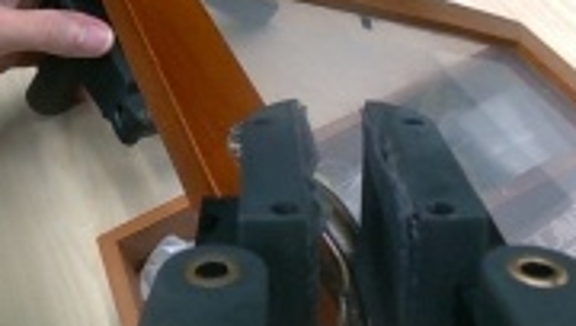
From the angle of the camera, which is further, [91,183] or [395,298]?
[91,183]

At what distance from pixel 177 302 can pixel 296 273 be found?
0.057 ft

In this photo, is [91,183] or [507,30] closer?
[507,30]

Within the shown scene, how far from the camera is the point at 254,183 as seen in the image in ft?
0.287

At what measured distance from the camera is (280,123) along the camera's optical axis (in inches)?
4.35

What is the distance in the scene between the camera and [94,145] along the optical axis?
39.8 cm

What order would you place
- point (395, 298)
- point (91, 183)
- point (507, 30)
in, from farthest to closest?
point (91, 183)
point (507, 30)
point (395, 298)

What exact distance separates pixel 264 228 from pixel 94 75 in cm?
27.0

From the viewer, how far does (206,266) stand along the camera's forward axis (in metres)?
0.074

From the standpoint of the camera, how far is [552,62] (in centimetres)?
31.1

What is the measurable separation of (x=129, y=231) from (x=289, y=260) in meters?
0.214

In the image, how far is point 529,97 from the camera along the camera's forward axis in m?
0.297

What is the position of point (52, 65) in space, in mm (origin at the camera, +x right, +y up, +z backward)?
(-133, 55, -387)

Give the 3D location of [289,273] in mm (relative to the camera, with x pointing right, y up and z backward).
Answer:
(0, -13, -81)

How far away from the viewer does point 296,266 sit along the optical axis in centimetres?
8.1

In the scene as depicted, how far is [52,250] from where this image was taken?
359 millimetres

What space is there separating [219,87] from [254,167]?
0.081m
